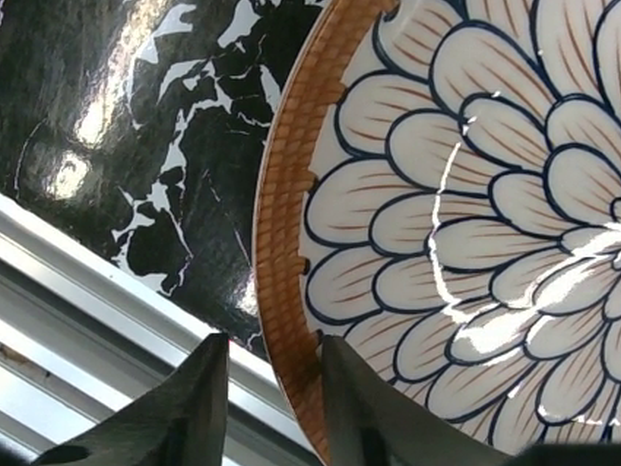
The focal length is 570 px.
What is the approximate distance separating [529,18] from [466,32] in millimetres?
15

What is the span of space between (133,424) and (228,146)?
0.107 meters

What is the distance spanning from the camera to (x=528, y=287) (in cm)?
16.3

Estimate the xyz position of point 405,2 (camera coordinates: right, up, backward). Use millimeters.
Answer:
(21, 51, -133)

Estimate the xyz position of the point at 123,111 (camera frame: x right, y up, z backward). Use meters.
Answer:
(-0.057, 0.037, -0.175)

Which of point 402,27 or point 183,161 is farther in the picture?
point 183,161

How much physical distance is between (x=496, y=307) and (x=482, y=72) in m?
0.065

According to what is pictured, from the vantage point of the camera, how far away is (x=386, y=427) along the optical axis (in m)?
0.084

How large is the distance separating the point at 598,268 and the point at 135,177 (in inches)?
5.48

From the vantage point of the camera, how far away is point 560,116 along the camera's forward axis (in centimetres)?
14.8

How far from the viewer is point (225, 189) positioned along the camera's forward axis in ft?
0.590

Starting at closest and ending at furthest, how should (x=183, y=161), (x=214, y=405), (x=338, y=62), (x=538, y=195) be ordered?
(x=214, y=405) → (x=338, y=62) → (x=538, y=195) → (x=183, y=161)

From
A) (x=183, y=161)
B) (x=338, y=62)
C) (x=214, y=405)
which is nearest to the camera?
(x=214, y=405)

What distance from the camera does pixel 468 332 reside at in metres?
0.166

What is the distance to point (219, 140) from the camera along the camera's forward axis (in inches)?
6.90

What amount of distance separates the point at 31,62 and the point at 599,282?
0.178m

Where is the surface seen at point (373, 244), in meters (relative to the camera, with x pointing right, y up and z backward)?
(0.017, -0.003, -0.155)

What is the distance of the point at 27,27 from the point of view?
169 mm

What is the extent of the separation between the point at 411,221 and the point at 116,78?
97 mm

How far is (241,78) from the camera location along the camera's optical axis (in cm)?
16.9

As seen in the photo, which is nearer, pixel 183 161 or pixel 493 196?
pixel 493 196

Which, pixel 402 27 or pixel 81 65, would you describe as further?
pixel 81 65

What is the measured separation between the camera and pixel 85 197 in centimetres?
18.4
